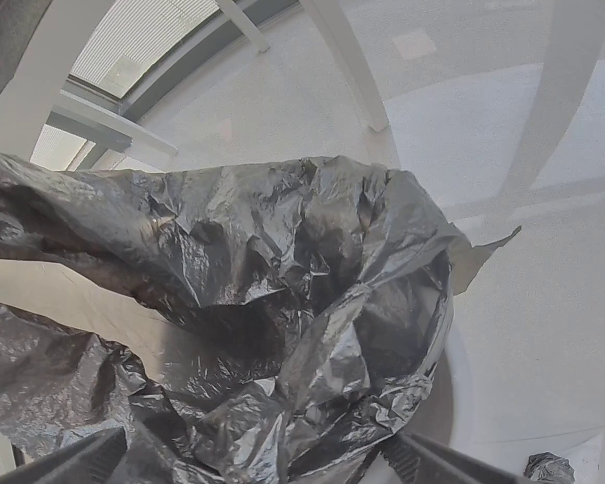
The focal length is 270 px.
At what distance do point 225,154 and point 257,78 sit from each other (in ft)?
0.61

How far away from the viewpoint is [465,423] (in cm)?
27.0

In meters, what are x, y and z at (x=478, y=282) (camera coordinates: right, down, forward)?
(0.220, 0.041, 0.310)

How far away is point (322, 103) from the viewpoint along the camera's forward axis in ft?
1.52

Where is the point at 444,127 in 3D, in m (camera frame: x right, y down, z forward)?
(0.201, -0.163, 0.363)

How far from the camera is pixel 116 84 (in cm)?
69.3

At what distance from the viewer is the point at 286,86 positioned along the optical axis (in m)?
0.51

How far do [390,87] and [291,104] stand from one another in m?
0.18

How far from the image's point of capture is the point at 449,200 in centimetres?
34.4

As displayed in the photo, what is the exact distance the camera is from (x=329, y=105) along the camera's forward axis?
17.95 inches

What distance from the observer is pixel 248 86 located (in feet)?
1.83

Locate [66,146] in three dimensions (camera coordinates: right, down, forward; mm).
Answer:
(-921, -444, 835)

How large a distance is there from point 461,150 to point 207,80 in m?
0.61

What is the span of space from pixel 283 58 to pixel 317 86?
13.5 centimetres

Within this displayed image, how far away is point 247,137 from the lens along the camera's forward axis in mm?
525

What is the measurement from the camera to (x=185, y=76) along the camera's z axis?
2.201ft

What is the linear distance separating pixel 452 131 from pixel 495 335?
0.27 m

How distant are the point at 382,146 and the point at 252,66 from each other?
38.0 centimetres
